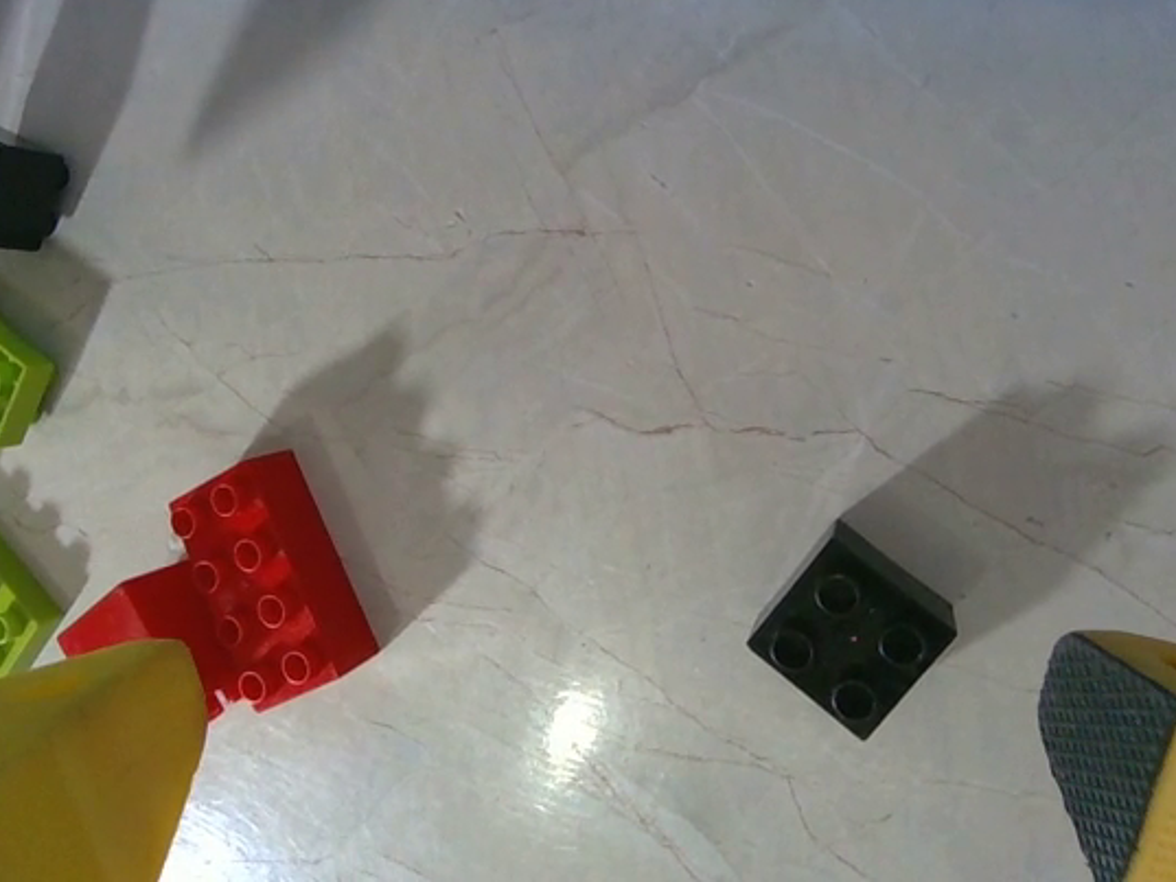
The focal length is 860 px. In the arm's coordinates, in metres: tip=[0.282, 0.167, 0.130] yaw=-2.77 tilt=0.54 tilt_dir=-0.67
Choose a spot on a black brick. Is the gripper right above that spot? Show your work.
Black brick: pixel (855, 629)
Where the gripper would land: (764, 504)
Offset right in the picture ≈ 0.021 m
Offset up in the picture ≈ -0.022 m
Picture right, in the arm's axes = (cos(yaw), sin(yaw)) = (cos(-2.77), sin(-2.77)) = (-0.932, -0.363)
Picture up, in the arm's axes = (-sin(yaw), cos(yaw)) = (0.363, -0.932)
Move = offset right * picture right + offset up * picture up = 0.021 * (-0.932, -0.363) + (-0.022) * (0.363, -0.932) = (-0.028, 0.013) m
Target = tip + move = (0.282, 0.167) + (-0.028, 0.013) = (0.254, 0.180) m
Length of the move = sqrt((-0.028)^2 + 0.013^2) = 0.031 m
Lined up (within 0.02 m)? 0.031 >= 0.02, so no
